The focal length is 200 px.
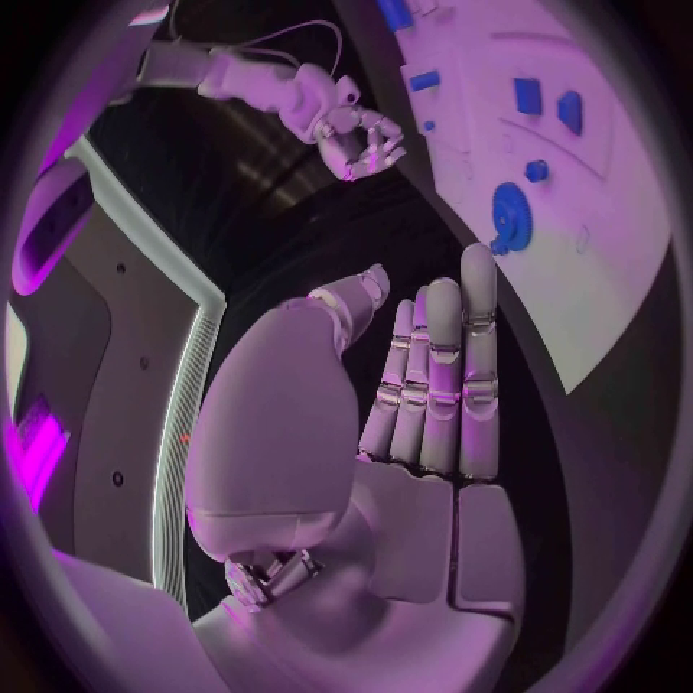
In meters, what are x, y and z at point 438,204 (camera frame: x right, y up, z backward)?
(0.212, 0.273, -0.389)

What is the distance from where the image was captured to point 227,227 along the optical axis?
144.8 centimetres

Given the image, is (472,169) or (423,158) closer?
(472,169)

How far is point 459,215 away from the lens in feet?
0.995

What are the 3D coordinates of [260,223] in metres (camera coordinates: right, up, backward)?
(-0.740, 0.845, -1.434)

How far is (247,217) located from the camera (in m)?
1.391

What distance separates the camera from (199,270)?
1.676m

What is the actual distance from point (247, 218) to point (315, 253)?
2.630 ft

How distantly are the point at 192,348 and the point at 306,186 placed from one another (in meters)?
1.397

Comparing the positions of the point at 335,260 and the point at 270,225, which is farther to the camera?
the point at 270,225

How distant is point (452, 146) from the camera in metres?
0.198

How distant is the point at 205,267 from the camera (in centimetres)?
168.5

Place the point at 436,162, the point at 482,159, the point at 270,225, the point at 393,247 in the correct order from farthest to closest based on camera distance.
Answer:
the point at 270,225 > the point at 393,247 > the point at 436,162 > the point at 482,159

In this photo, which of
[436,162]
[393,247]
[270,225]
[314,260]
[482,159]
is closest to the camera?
[482,159]

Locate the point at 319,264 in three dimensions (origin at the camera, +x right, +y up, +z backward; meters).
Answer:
(-0.168, 0.391, -1.105)

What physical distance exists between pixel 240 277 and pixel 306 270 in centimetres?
99.2

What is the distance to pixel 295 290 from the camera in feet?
3.726

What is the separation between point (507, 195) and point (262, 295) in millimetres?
1452

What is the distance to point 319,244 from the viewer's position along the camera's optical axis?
46.75 inches

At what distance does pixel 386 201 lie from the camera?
0.960m

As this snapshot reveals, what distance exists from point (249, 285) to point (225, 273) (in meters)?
0.454

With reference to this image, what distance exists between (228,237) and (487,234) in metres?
1.946

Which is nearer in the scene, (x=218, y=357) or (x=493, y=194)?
(x=493, y=194)
